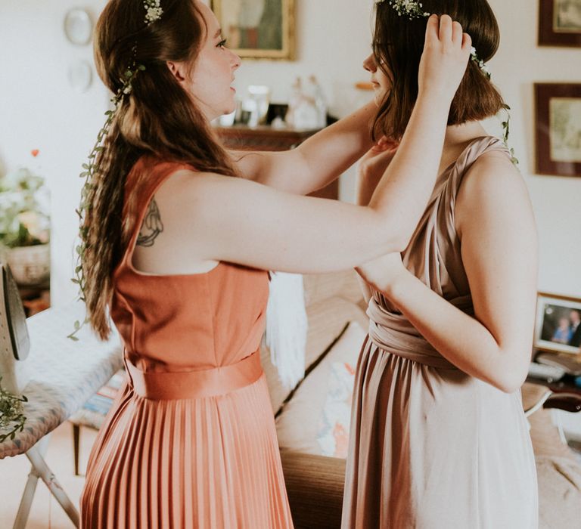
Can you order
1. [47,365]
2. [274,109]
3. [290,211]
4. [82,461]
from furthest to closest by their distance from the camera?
1. [274,109]
2. [82,461]
3. [47,365]
4. [290,211]

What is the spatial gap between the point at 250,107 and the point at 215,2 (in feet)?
2.36

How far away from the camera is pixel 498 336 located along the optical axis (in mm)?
1037

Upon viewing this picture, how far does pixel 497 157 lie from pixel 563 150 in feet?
8.91

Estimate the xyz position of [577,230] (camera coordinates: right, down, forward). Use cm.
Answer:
(159, -19, 358)

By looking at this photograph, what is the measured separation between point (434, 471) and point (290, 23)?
11.2ft

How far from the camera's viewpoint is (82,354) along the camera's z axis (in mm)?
2209

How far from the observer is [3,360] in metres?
1.82

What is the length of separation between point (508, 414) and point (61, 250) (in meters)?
4.28

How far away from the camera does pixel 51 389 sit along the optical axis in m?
1.93

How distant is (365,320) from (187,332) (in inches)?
86.7

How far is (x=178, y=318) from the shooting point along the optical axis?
3.46 ft

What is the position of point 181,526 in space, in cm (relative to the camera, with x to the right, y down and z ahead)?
(-19, 45, 112)

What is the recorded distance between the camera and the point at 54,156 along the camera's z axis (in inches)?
189

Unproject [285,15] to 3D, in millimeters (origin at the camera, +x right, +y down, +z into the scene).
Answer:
(-31, -1550, 4023)

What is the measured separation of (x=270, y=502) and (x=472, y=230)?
0.63m

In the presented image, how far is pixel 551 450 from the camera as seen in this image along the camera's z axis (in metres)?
2.77

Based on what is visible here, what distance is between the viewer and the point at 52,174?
480 centimetres

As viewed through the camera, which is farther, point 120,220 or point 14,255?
point 14,255

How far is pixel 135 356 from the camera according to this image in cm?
116

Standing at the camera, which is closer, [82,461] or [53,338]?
[53,338]

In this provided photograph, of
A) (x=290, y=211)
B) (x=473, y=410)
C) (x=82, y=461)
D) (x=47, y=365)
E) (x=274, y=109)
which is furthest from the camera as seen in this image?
(x=274, y=109)

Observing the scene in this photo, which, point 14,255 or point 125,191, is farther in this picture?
point 14,255
